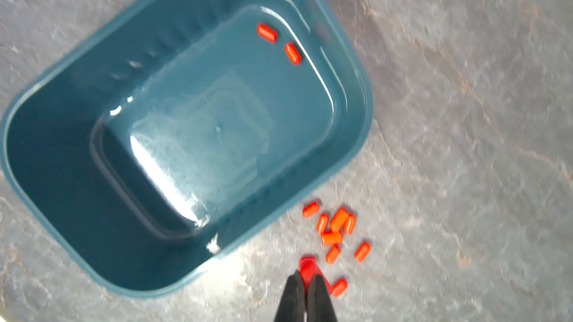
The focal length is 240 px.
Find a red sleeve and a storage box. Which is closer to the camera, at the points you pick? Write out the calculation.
Red sleeve: at (307, 265), depth: about 24.6 cm
Storage box: at (70, 104), depth: about 18.2 cm
Depths: 18.2 < 24.6
Closer to the camera: storage box
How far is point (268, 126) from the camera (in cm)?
23.3
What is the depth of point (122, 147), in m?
0.224
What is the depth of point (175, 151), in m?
0.229
